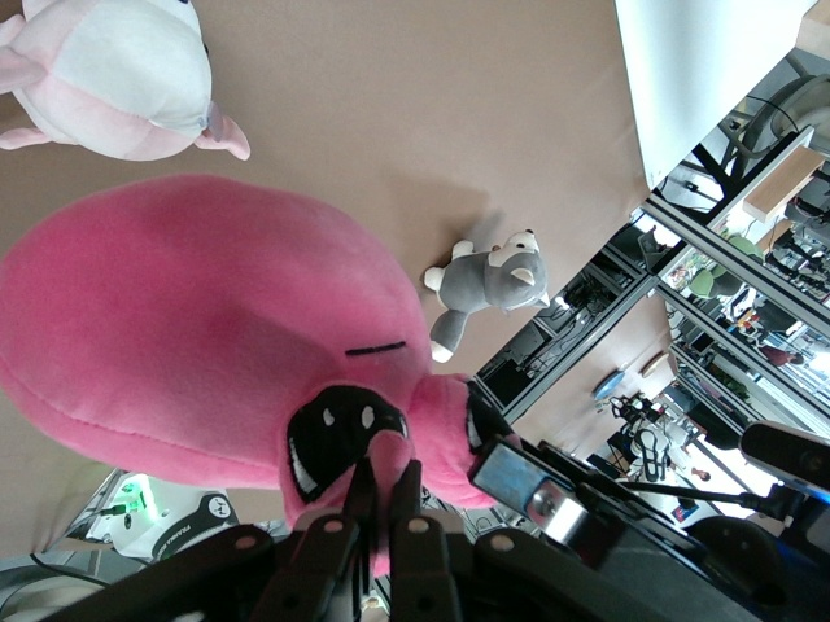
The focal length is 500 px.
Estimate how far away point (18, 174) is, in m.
0.423
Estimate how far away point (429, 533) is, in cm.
11.3
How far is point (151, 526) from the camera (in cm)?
74.8
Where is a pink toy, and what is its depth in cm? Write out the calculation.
Location: (195, 324)
Edges: (212, 486), (308, 199)
Apparent span = √((308 - 212)² + (486 - 199)²) = 303 px
Real span ≈ 12.3 cm
Distance = focal length · real span / apparent span = 500 · 12.3 / 303 = 20.3 cm
